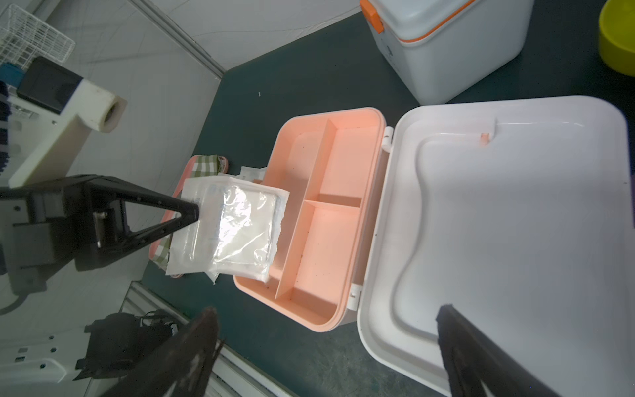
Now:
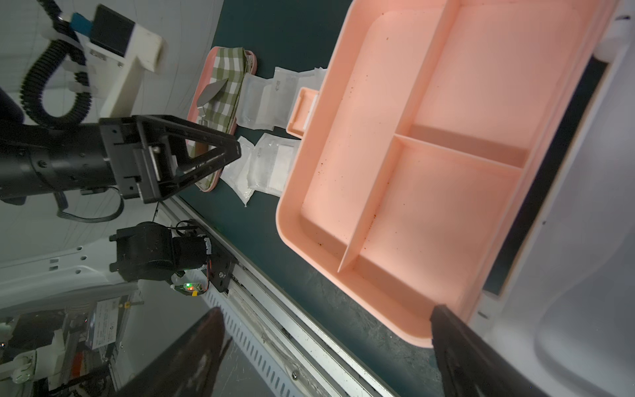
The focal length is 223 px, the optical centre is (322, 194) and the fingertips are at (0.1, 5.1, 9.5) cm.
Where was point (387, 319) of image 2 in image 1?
[306, 321]
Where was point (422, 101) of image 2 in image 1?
[323, 180]
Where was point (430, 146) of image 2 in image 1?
[323, 204]
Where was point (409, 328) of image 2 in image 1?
[318, 322]
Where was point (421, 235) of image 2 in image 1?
[328, 262]
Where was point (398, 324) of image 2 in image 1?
[313, 321]
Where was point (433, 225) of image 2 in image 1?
[333, 253]
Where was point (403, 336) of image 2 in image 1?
[312, 326]
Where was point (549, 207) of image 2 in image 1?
[377, 225]
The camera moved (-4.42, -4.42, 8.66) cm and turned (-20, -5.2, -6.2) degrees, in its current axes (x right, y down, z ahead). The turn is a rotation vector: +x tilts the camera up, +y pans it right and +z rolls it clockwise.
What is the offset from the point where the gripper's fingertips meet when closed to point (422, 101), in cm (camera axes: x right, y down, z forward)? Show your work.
In image 1: (323, 180)
Lens distortion: small
Without the rotation = (323, 180) rotated by (20, 5.2, 6.2) degrees = (351, 98)
Parallax in x = 351 - 422 = -71 px
Pixels from centre = 351 - 322 = 29 px
Depth = (focal length * move right - pixels from centre * move ahead) / parallax = (223 * (-4.42) - 29 * 8.66) / (-71) = (-985.66 - 251.14) / (-71) = -1236.8 / (-71) = 17.4 cm
Right of the camera ~ 7.8 cm
Down from the camera ~ -6.8 cm
From the fingertips = (right, down, depth) - fingertips = (7.8, -6.8, 17.4) - (0.1, 5.1, 9.5) = (7.7, -11.9, 7.9) cm
If I closed now, would that point be between the fingertips? no
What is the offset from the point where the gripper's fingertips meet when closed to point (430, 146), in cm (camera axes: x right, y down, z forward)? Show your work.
In image 1: (323, 204)
Lens distortion: small
Without the rotation = (323, 204) rotated by (20, 5.2, 6.2) degrees = (347, 125)
Parallax in x = 347 - 430 = -83 px
Pixels from centre = 347 - 322 = 25 px
Depth = (focal length * move right - pixels from centre * move ahead) / parallax = (223 * (-4.42) - 25 * 8.66) / (-83) = (-985.66 - 216.5) / (-83) = -1202.16 / (-83) = 14.5 cm
Right of the camera ~ 7.0 cm
Down from the camera ~ -2.9 cm
From the fingertips = (right, down, depth) - fingertips = (7.0, -2.9, 14.5) - (0.1, 5.1, 9.5) = (6.9, -8.0, 5.0) cm
If I closed now, would that point be between the fingertips? no
